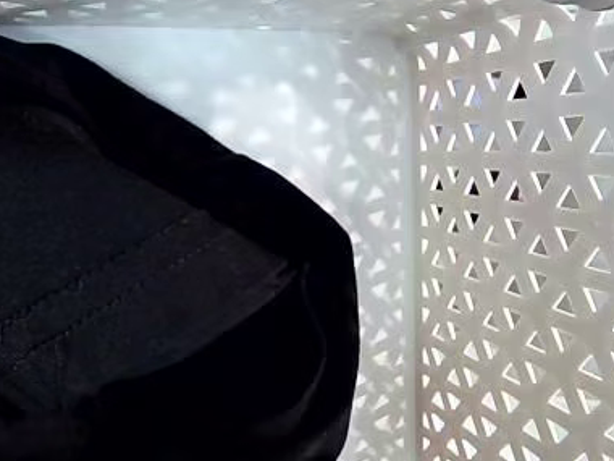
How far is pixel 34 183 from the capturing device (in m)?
0.093

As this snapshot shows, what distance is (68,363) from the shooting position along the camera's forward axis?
8.5cm

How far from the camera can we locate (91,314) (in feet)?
0.287

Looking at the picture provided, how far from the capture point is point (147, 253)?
0.095 m

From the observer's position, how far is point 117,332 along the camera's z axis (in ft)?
0.291

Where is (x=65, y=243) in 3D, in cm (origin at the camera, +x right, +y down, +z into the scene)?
(-4.5, 0.2, 9.0)

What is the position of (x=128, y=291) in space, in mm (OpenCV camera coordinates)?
(-33, 11, 91)

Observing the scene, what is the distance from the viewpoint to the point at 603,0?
0.203 feet

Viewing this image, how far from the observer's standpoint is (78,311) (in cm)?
8.7

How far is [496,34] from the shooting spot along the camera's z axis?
14.8 cm

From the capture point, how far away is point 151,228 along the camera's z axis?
98 millimetres

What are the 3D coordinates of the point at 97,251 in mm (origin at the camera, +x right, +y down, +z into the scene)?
(-39, 4, 91)
